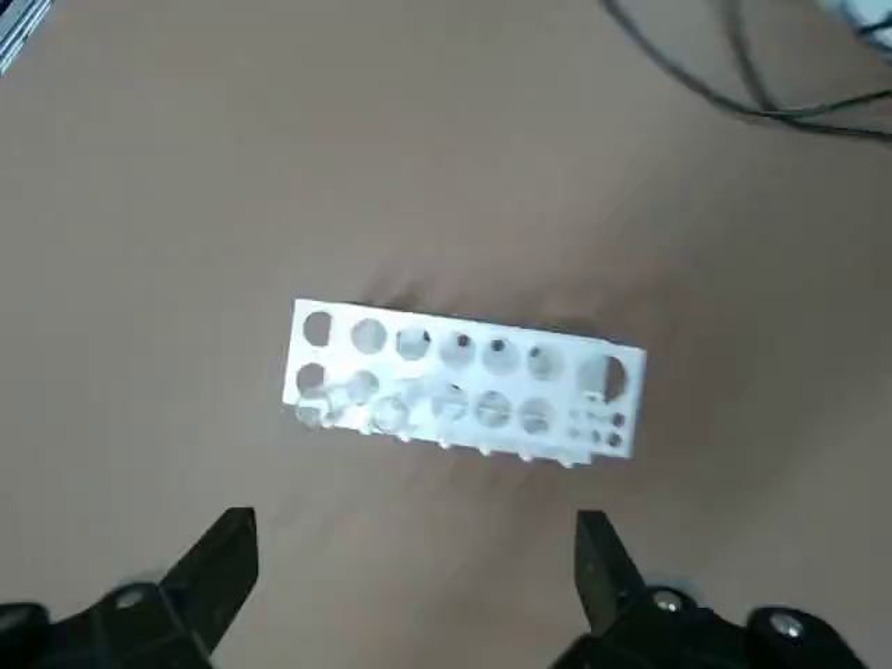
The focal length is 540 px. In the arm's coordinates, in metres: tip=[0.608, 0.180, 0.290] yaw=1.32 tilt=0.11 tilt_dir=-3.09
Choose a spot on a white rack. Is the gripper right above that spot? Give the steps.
White rack: at (467, 383)
Where the gripper would land: (450, 415)
Error right in the image ≈ 0.012 m
Error up in the image ≈ 0.019 m
Image right, in the arm's axes = (cos(yaw), sin(yaw)) = (cos(1.32), sin(1.32)) = (0.248, 0.969)
Image up, in the arm's axes = (-sin(yaw), cos(yaw)) = (-0.969, 0.248)
Move = error right · image right + error up · image up = 0.012 · (0.248, 0.969) + 0.019 · (-0.969, 0.248) = (-0.015, 0.016) m
Target = tip + move = (0.608, 0.180) + (-0.015, 0.016) = (0.593, 0.196) m
Distance to move = √((-0.015)² + 0.016²) = 0.022 m
Lined up (within 0.02 m)? 0.022 ≥ 0.02, so no
